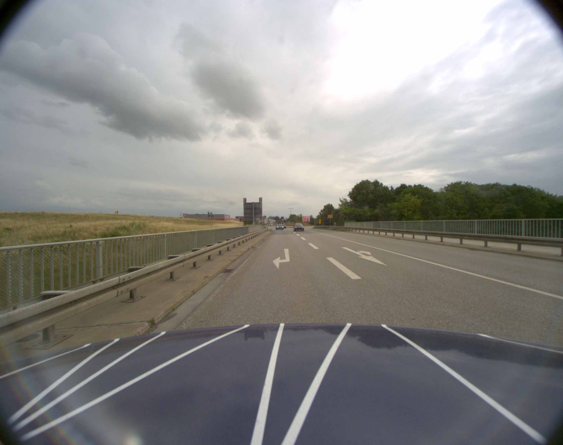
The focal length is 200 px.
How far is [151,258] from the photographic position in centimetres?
571

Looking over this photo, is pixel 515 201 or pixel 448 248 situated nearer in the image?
pixel 448 248

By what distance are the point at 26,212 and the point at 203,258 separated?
77.7 m

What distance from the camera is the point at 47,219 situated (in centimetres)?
4397

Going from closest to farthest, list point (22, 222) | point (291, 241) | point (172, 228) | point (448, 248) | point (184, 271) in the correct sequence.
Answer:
point (184, 271)
point (448, 248)
point (291, 241)
point (172, 228)
point (22, 222)

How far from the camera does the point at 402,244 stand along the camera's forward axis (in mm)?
12014

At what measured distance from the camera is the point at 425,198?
3570 centimetres

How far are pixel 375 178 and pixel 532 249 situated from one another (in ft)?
158

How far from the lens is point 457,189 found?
4162 centimetres

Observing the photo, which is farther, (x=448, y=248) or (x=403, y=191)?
(x=403, y=191)

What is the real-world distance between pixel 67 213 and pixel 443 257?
78.5m

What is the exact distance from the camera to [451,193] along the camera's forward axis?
38745mm

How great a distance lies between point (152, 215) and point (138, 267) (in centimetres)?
7094

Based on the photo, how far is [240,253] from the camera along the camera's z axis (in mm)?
10312

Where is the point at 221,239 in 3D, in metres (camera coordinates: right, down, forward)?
(-3.76, 0.93, 12.23)

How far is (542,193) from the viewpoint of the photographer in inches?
1719

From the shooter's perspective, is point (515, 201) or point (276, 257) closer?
point (276, 257)

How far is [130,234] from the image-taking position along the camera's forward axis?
112 ft

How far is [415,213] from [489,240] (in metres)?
29.6

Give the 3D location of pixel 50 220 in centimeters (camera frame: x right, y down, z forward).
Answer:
(-4959, -81, 4216)

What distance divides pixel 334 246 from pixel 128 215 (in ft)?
238

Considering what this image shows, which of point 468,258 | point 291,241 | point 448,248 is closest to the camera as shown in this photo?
point 468,258

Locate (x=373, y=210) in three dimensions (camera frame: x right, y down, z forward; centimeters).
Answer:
(2147, -328, 4653)
